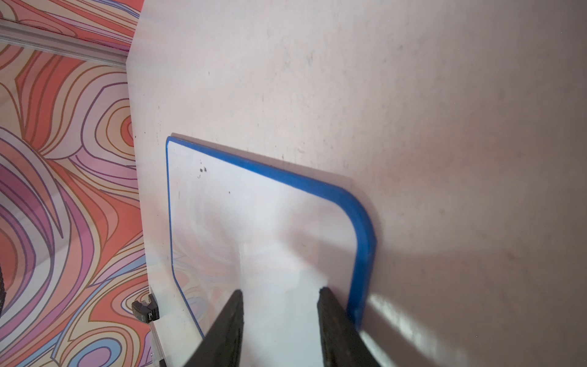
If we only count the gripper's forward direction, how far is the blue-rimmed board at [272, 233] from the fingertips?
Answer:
Approximately 39mm.
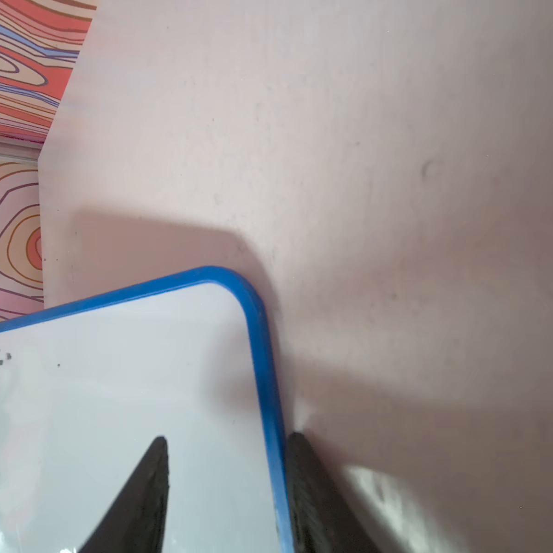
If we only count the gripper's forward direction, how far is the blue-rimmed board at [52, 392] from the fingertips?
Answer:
Approximately 86mm.
